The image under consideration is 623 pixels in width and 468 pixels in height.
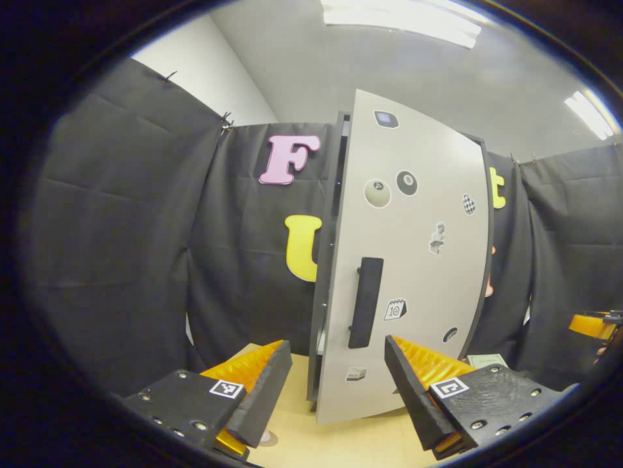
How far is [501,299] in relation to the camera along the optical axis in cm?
62.5

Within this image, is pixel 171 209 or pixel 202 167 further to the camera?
pixel 202 167

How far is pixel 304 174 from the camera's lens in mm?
1009

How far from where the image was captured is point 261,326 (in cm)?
93.3

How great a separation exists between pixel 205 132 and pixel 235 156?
0.340 metres

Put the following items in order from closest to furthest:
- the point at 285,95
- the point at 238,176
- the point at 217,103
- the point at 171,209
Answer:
the point at 171,209, the point at 238,176, the point at 217,103, the point at 285,95

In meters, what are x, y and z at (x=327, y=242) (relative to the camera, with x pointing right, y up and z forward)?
(0.033, -0.021, 0.429)

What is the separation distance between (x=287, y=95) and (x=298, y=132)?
1.780 meters

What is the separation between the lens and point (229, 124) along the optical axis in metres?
1.228

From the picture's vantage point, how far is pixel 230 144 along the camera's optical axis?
1.114m

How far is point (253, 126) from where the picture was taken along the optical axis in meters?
1.116

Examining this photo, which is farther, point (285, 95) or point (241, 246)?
point (285, 95)

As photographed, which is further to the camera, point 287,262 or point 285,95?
point 285,95

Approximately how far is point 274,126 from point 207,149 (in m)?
0.448

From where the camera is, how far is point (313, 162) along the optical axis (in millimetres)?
1016

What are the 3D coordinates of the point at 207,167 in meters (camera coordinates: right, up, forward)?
(-0.643, 0.454, 1.095)

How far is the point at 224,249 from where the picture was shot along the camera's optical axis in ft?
3.268

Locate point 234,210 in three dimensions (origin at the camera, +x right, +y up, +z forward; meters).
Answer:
(-0.404, 0.139, 1.027)

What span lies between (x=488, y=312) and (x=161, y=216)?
1.678 m

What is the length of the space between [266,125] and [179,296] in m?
1.203

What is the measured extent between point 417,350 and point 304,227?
0.851 m

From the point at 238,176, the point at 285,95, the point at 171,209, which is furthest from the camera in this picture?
the point at 285,95

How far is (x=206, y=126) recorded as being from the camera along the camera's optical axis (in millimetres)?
1060
